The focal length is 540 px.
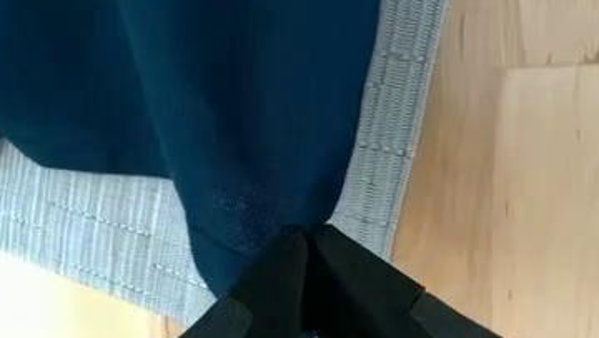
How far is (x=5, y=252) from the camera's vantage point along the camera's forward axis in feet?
0.814

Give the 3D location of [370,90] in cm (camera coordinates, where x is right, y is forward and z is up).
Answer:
(2.3, 18.1, 2.6)

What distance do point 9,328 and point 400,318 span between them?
0.247 m

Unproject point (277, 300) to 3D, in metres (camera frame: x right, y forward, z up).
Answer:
(-0.003, 0.071, -0.017)

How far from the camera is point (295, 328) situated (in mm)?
65

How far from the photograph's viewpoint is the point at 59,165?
0.225m

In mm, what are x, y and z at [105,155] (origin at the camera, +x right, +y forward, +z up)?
(-81, 217, 6)

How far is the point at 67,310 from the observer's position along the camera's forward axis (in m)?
0.238

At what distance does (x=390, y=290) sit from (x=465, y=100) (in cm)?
11.1

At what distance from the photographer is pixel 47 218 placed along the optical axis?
23.7 centimetres

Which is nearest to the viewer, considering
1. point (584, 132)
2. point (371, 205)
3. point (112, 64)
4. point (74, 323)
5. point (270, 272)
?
point (270, 272)

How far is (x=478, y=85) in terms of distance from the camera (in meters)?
0.170

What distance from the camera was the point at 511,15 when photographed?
16.5cm

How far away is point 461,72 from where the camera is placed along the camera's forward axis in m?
0.171

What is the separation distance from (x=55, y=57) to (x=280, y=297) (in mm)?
187

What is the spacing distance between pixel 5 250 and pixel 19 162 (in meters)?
0.044

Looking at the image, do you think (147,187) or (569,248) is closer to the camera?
(569,248)

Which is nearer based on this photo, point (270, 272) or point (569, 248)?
point (270, 272)

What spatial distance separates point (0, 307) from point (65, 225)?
0.201 ft

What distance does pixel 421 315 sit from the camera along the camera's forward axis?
6.9 cm

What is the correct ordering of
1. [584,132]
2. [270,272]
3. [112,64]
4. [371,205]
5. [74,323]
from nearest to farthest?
[270,272], [584,132], [371,205], [112,64], [74,323]

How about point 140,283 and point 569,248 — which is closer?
point 569,248

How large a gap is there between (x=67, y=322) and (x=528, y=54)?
8.48 inches
